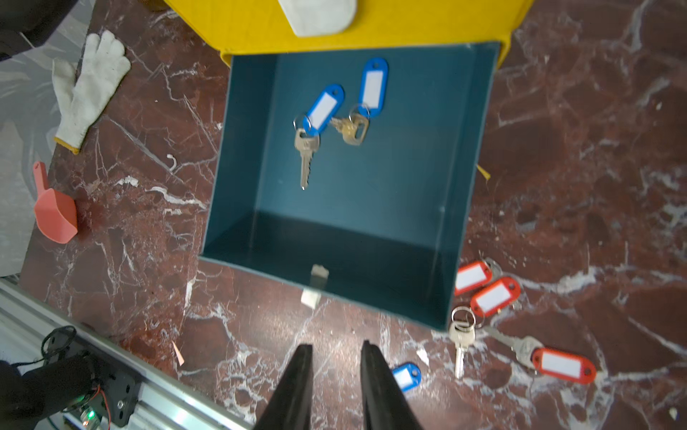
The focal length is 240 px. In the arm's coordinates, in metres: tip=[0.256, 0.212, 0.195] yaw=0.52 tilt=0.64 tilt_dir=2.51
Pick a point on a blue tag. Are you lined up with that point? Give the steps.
Blue tag: at (330, 100)
Where the gripper would land if lowered vertically: (384, 284)
Error right in the image ≈ -0.041 m
Error up in the image ≈ 0.168 m
Image right, in the arm's axes = (cos(yaw), sin(yaw)) = (cos(0.52), sin(0.52)) = (0.868, 0.497)
Image up, in the arm's axes = (-sin(yaw), cos(yaw)) = (-0.497, 0.868)
Move = error right × image right + error up × image up = -0.041 × (0.868, 0.497) + 0.168 × (-0.497, 0.868) = (-0.119, 0.125) m
New position = tip + move = (0.256, 0.212) + (-0.119, 0.125) = (0.137, 0.337) m
Length of the move = √((-0.119)² + 0.125²) = 0.173 m
Lined up (within 0.02 m)? 0.173 ≥ 0.02, so no
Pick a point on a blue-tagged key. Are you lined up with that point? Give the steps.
Blue-tagged key: at (406, 373)
Where the gripper would land if lowered vertically: (384, 284)
Error right in the image ≈ 0.023 m
Error up in the image ≈ -0.085 m
Image right, in the arm's axes = (cos(yaw), sin(yaw)) = (cos(0.52), sin(0.52)) = (0.868, 0.497)
Image up, in the arm's axes = (-sin(yaw), cos(yaw)) = (-0.497, 0.868)
Move = error right × image right + error up × image up = 0.023 × (0.868, 0.497) + (-0.085) × (-0.497, 0.868) = (0.062, -0.062) m
New position = tip + move = (0.256, 0.212) + (0.062, -0.062) = (0.318, 0.150) m
Length of the move = √(0.062² + (-0.062)²) = 0.088 m
Lined up (within 0.02 m)? 0.088 ≥ 0.02, so no
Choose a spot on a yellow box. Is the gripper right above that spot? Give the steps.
Yellow box: at (239, 27)
Where the gripper would land if lowered vertically: (384, 284)
Error right in the image ≈ -0.079 m
Error up in the image ≈ 0.176 m
Image right, in the arm's axes = (cos(yaw), sin(yaw)) = (cos(0.52), sin(0.52)) = (0.868, 0.497)
Image up, in the arm's axes = (-sin(yaw), cos(yaw)) = (-0.497, 0.868)
Move = error right × image right + error up × image up = -0.079 × (0.868, 0.497) + 0.176 × (-0.497, 0.868) = (-0.156, 0.114) m
New position = tip + move = (0.256, 0.212) + (-0.156, 0.114) = (0.100, 0.326) m
Length of the move = √((-0.156)² + 0.114²) = 0.193 m
Lined up (within 0.02 m)? 0.193 ≥ 0.02, so no
